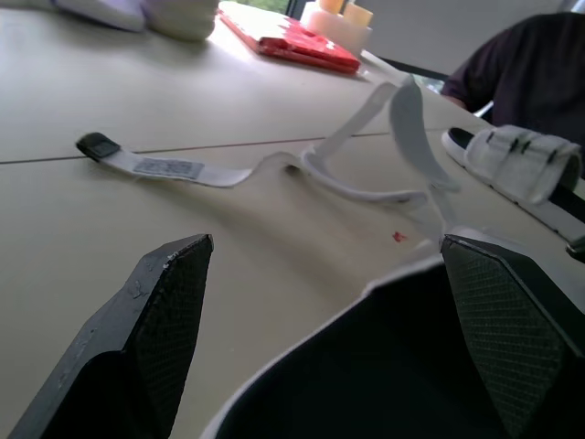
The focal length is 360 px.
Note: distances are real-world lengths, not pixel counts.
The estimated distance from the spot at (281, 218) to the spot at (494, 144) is 37 centimeters.
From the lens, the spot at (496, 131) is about 47 centimeters away.
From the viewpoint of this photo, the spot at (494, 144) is 47 centimeters away.
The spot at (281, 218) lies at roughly 24 centimeters from the camera.
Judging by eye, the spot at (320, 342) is 15 centimeters from the camera.
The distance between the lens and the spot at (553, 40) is 83 centimeters.
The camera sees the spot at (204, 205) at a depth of 22 centimeters.
